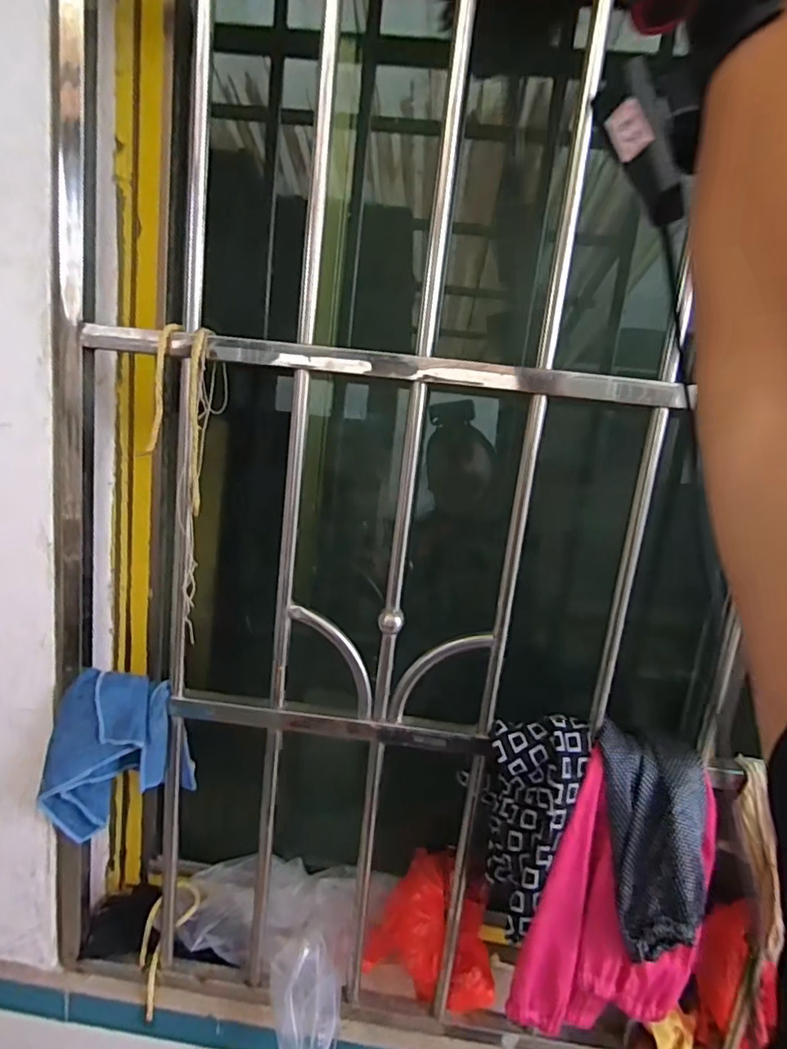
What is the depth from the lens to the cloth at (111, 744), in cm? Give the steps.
Opposite edges: (88, 668), (88, 841)
Physical size parallel to the image plane ≈ 19.1 cm
Size in the image = 841 - 668 = 173 px
Focal length ≈ 560 px
Depth = focal length · physical size / size in the image = 560 · 19.1 / 173 = 61.8 cm
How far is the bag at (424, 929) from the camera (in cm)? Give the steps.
Opposite edges: (451, 855), (452, 1014)
Physical size parallel to the image plane ≈ 19.4 cm
Size in the image = √((452 - 451)² + (1014 - 855)²) = 159 px
Depth = focal length · physical size / size in the image = 560 · 19.4 / 159 = 68.3 cm
